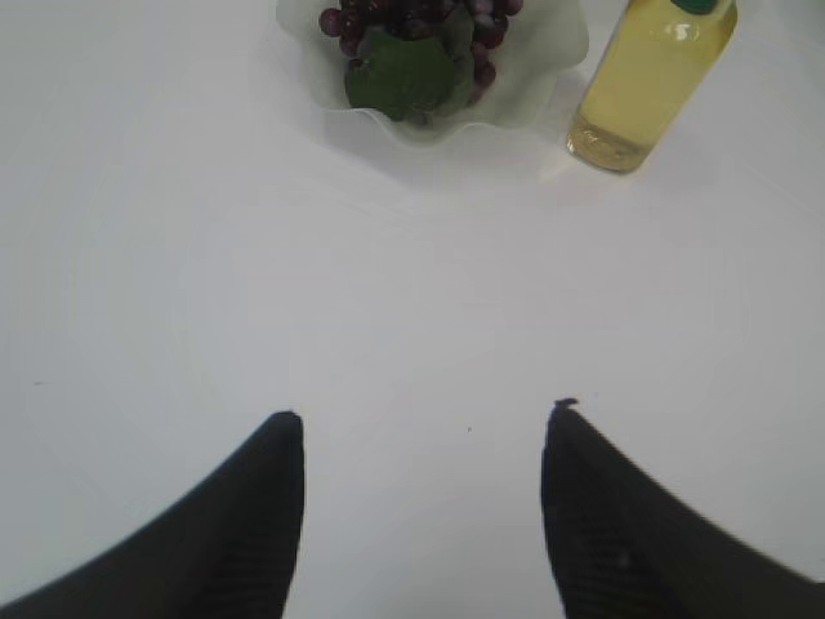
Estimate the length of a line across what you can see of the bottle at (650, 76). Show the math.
Actual span ≈ 5.7 cm
Edge pixels: (604, 53), (690, 96)
Span in pixels = √((690 - 604)² + (96 - 53)²) = 96 px
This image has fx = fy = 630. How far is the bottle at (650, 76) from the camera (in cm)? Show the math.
Distance from the camera = focal length × actual span / span in pixels = 630 × 5.7 / 96 = 37.4 cm
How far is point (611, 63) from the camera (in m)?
0.388
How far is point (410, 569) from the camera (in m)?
0.367
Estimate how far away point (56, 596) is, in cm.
6.4
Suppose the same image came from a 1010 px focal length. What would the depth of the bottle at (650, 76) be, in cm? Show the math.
Distance from the camera = focal length × actual span / span in pixels = 1010 × 5.7 / 96 = 60.0 cm
